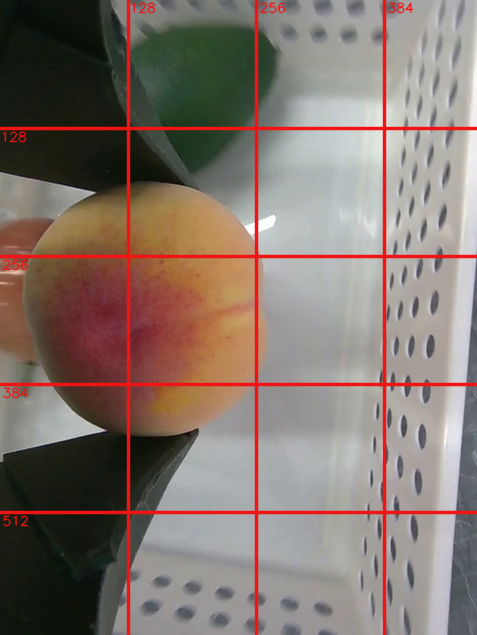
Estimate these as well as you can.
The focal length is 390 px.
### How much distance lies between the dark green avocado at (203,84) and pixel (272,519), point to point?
0.21 m

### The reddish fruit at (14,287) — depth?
0.16 m

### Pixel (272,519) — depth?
0.20 m

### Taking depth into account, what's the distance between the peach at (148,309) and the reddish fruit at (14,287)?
0.10 m

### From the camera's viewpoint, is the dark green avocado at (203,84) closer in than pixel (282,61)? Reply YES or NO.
YES

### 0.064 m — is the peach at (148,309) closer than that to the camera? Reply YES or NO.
NO

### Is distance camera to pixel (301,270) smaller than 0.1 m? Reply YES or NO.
NO

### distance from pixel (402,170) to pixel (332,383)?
0.11 m

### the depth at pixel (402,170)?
0.18 m

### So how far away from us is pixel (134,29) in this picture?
0.20 m

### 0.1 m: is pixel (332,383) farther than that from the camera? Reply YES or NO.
YES

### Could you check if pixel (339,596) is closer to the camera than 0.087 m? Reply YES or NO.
NO

